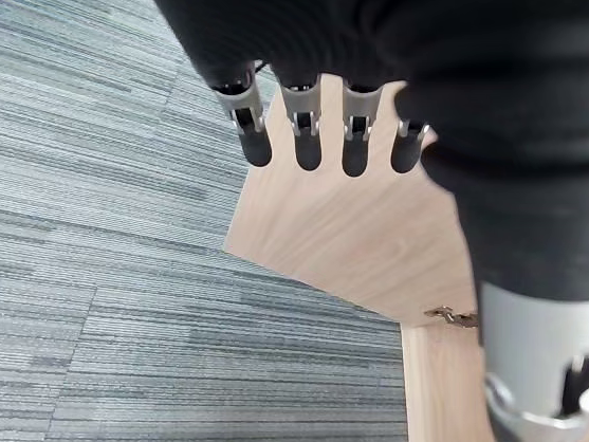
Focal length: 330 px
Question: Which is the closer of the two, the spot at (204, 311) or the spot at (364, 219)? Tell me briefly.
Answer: The spot at (364, 219) is nearer the lens.

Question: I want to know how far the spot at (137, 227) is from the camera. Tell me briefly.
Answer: About 0.549 m.

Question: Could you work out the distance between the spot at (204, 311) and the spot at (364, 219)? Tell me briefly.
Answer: Just about 0.304 m.

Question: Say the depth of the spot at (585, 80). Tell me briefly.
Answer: Estimated at 0.043 m.

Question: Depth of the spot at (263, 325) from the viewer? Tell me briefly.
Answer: Depth: 0.535 m.

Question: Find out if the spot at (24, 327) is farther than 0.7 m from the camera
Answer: no

